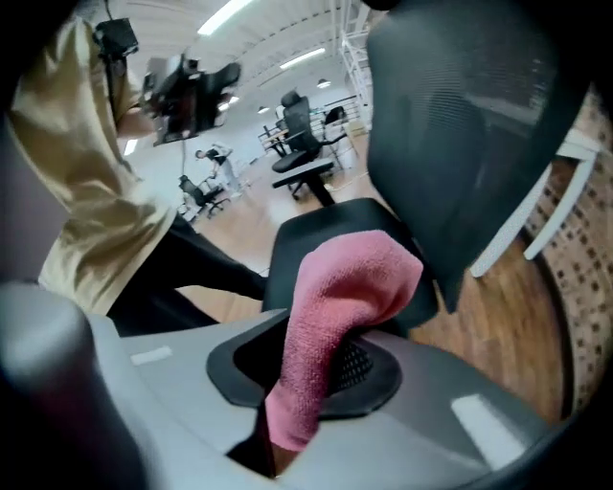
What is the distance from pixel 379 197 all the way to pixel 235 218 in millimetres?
1945

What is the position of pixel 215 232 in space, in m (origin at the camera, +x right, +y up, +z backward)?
(-1.441, 0.122, -2.064)

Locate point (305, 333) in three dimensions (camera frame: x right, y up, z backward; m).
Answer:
(-0.001, -0.051, -0.071)

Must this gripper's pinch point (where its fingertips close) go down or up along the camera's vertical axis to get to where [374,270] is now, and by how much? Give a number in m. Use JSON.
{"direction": "up", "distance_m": 0.036}

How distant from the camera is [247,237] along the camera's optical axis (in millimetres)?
1547

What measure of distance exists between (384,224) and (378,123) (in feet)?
0.893

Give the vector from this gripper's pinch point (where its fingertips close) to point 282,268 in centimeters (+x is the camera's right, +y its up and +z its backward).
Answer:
(-6.8, -3.2, -31.3)

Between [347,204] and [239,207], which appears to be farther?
[239,207]

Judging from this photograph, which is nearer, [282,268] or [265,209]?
[282,268]

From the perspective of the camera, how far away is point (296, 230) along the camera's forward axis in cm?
50.3

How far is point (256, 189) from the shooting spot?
2.510 meters

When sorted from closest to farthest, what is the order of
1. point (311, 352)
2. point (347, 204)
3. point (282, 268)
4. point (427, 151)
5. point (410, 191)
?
point (311, 352) < point (427, 151) < point (410, 191) < point (282, 268) < point (347, 204)

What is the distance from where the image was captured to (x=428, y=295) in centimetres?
25.1

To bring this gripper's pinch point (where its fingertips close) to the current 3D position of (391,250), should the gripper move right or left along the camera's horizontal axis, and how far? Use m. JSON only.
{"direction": "right", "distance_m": 0.057}

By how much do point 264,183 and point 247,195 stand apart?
1.296ft

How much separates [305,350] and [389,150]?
390 millimetres

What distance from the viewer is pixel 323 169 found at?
46.7cm

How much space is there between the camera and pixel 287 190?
6.232ft

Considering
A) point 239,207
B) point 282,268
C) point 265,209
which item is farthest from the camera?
point 239,207

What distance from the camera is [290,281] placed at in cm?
37.9

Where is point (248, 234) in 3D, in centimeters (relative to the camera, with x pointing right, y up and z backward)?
(-66.8, 5.6, -157.8)

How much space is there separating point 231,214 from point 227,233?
0.530m

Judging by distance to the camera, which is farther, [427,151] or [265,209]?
[265,209]

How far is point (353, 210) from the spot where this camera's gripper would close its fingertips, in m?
0.424

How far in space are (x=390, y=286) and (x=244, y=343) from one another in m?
0.083

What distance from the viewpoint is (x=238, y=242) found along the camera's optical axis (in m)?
1.563

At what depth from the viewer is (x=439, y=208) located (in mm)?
184
